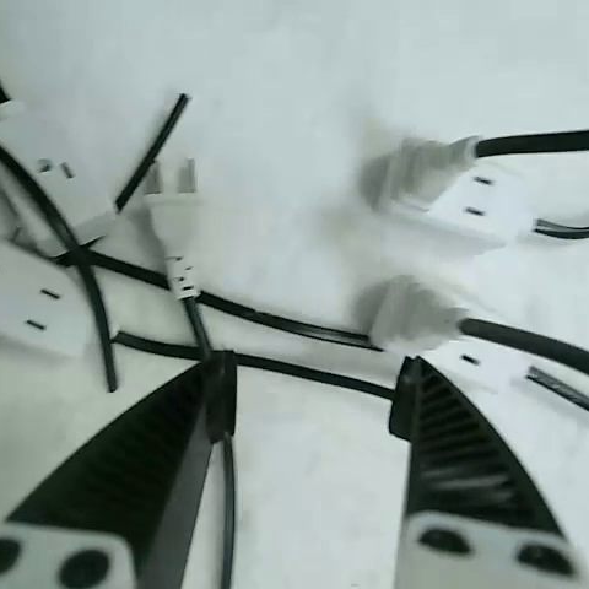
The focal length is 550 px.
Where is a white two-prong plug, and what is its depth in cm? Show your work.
Position in the image: (173, 207)
Edge pixels: (169, 178), (184, 297)
Size in the image = sqrt((184 - 169)^2 + (297 - 178)^2) = 120 px
True size ≈ 4.5 cm
Distance = focal length * true size / size in the image = 550 * 4.5 / 120 = 20.6 cm
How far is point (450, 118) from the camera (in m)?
0.215
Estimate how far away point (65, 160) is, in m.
0.186
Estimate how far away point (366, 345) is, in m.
0.205
